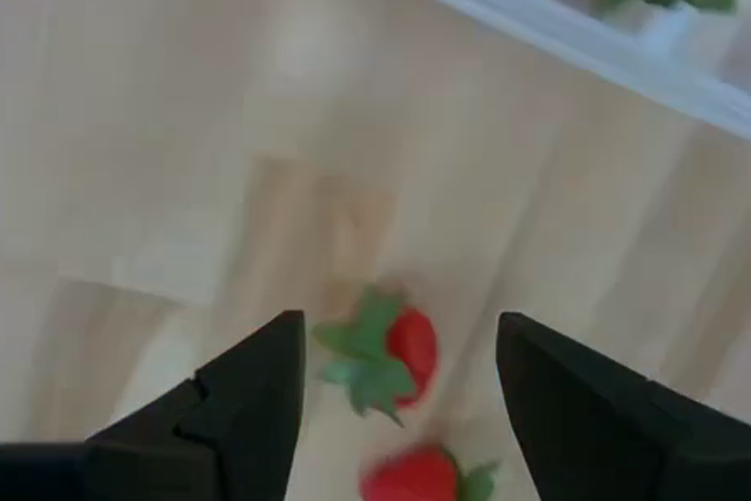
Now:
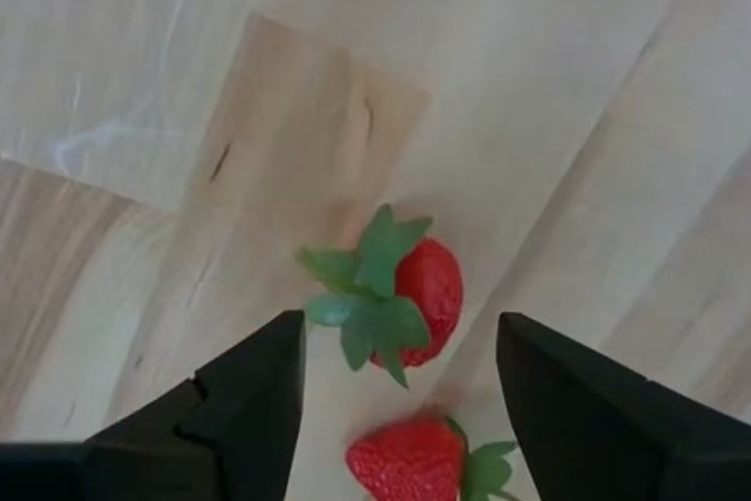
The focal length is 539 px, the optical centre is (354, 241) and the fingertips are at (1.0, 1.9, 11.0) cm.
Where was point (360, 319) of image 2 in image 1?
[359, 376]
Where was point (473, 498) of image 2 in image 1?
out of view
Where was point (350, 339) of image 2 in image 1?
[354, 392]
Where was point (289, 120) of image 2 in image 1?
[291, 229]
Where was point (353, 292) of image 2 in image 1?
[353, 357]
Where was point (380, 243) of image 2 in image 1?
[370, 314]
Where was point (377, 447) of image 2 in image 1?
[384, 478]
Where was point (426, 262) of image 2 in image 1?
[408, 327]
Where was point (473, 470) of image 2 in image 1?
[467, 489]
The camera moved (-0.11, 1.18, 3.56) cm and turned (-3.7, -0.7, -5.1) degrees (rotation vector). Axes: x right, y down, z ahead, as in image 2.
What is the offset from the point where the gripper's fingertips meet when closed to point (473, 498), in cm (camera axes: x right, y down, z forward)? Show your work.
Match in image 1: out of view, so can't triangulate
Depth ≈ 15.5 cm
Right of the camera = (x − centre x) × depth ÷ focal length = (473 − 354) × 15.5 ÷ 539 = 3.4 cm
Down from the camera = (y − centre y) × depth ÷ focal length = (498 − 241) × 15.5 ÷ 539 = 7.4 cm
From the fingertips = (right, down, depth) − fingertips = (3.4, 7.4, 15.5) − (1.0, 1.9, 11.0) = (2.4, 5.5, 4.5) cm
Between the fingers? no
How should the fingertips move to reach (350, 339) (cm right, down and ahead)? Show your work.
Match in image 1: (354, 392)
Lens distortion: small, but the shift is too small to rely on once the turn is undone
Depth ≈ 12.4 cm
Right of the camera = (x − centre x) × depth ÷ focal length = (350 − 354) × 12.4 ÷ 539 = -0.1 cm
Down from the camera = (y − centre y) × depth ÷ focal length = (339 − 241) × 12.4 ÷ 539 = 2.3 cm
From the fingertips = (right, down, depth) − fingertips = (-0.1, 2.3, 12.4) − (1.0, 1.9, 11.0) = (-1.1, 0.4, 1.4) cm
Between the fingers? maybe
